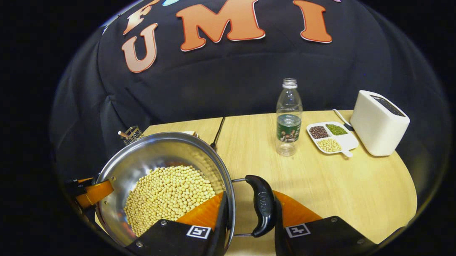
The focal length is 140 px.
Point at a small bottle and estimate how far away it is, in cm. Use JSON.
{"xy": [289, 109], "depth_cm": 27.7}
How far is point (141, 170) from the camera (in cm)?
20.5
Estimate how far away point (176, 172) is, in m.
0.213
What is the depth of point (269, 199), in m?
0.114
